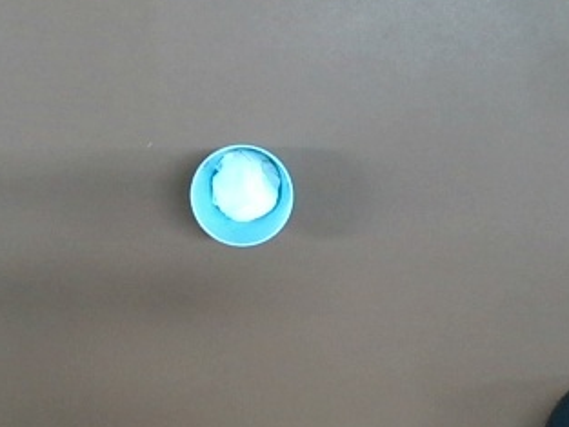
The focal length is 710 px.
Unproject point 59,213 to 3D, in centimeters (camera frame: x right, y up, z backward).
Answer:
(-19.6, 0.0, -60.5)

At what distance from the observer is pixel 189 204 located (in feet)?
1.979

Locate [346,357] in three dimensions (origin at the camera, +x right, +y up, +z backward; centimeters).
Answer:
(5.4, -12.8, -63.1)

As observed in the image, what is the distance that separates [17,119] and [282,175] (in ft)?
0.761

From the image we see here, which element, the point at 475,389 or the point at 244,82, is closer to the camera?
the point at 244,82

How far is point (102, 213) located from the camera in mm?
605

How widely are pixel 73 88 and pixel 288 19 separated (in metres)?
0.188

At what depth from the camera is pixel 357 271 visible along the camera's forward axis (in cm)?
61.4

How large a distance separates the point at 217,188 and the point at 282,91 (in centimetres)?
9.7

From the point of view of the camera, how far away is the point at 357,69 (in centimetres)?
57.8

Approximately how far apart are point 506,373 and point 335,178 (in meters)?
0.233

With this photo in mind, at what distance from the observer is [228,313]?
0.623 metres

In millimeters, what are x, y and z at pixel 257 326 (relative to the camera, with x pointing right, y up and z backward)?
(-25, -100, -626)

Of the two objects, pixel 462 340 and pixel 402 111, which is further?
pixel 462 340

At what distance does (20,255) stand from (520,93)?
44.8 cm

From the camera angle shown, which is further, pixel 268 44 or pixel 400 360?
pixel 400 360

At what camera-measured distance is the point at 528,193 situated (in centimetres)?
59.8

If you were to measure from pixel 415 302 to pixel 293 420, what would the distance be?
0.156 meters

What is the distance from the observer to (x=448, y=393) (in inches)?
25.07

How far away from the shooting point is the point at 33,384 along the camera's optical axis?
0.640 m

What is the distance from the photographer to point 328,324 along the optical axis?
0.624 m
